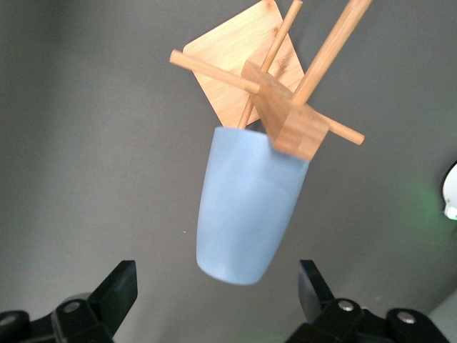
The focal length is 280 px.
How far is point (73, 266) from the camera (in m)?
0.645
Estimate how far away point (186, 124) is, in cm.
50.0
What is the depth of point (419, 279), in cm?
68.1
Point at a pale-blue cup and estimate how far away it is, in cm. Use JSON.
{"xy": [253, 182], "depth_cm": 18.9}
